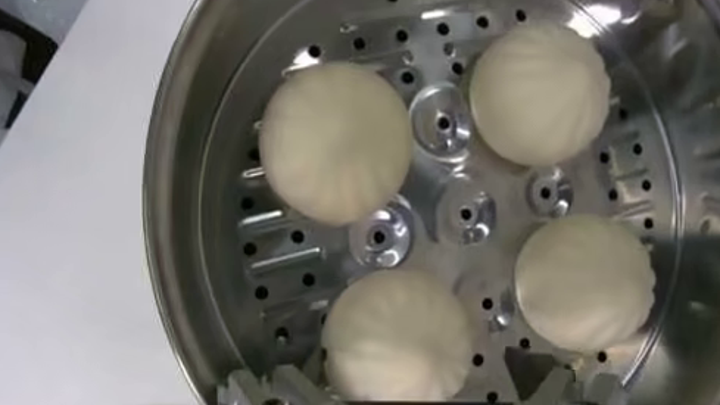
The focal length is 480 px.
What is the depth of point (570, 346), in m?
0.25
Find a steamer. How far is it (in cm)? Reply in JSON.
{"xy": [168, 220], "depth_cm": 17.5}
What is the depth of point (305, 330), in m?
0.25
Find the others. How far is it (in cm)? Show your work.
Location: (336, 143)
Endpoints: (311, 68), (360, 216)
Span in pixels = √((360 - 311)² + (216 - 68)²) = 156 px
Real span ≈ 6.9 cm
Depth = focal length × real span / span in pixels = 480 × 6.9 / 156 = 21.2 cm
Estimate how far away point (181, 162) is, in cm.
19.0
